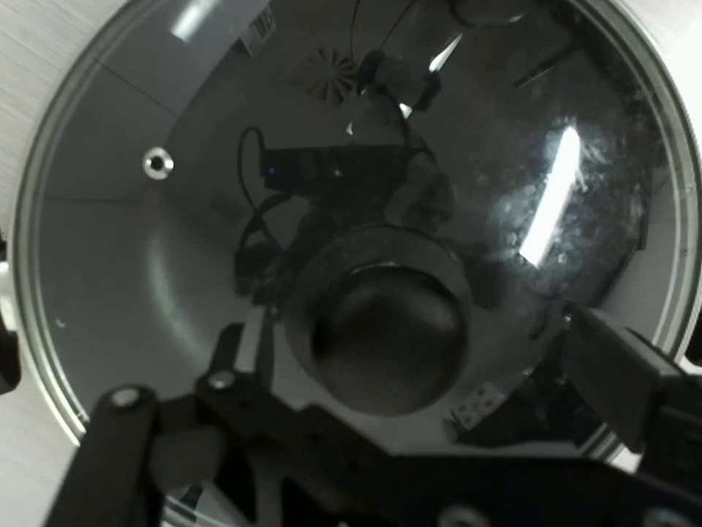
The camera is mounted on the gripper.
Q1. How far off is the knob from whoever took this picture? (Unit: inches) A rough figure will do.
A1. 6 inches.

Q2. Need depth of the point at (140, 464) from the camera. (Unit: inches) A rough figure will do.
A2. Maybe 3 inches.

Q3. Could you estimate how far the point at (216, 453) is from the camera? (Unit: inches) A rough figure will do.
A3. Roughly 4 inches.

